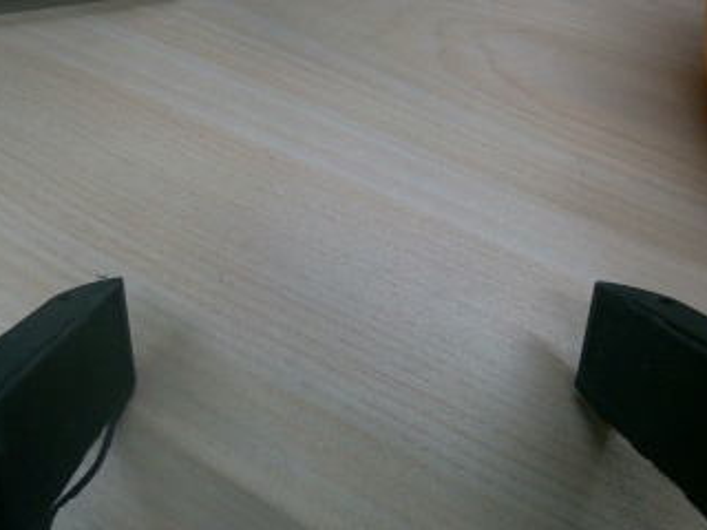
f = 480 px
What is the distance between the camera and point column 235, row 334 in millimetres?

about 103 mm

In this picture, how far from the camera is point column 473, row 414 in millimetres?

about 100 mm

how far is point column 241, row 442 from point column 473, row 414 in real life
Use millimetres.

about 47 mm

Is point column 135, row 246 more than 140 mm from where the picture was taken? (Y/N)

N

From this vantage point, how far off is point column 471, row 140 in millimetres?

about 134 mm

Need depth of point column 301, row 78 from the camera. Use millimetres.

about 140 mm

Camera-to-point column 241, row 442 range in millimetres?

about 93 mm

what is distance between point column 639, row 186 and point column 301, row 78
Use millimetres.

about 96 mm

